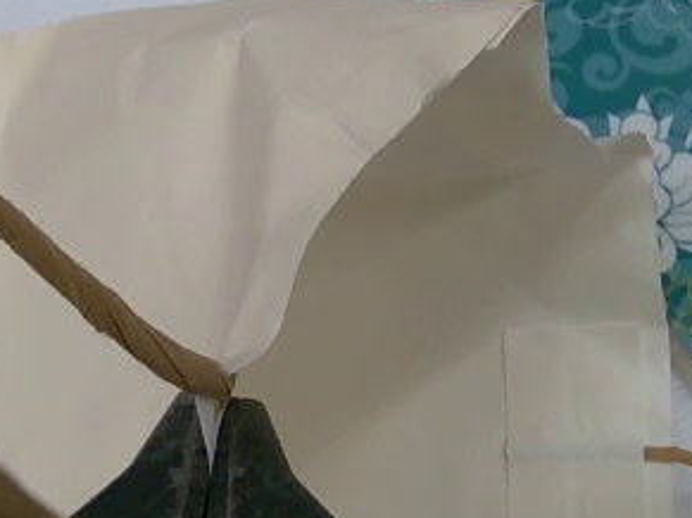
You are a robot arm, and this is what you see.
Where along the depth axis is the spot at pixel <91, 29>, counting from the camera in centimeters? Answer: 39.6
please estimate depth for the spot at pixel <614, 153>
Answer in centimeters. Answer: 32.5
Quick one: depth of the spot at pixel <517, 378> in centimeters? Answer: 32.6
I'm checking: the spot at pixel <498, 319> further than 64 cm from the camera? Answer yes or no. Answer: no
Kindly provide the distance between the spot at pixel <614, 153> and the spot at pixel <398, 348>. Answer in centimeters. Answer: 9.8
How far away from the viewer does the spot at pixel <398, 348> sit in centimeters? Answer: 32.4
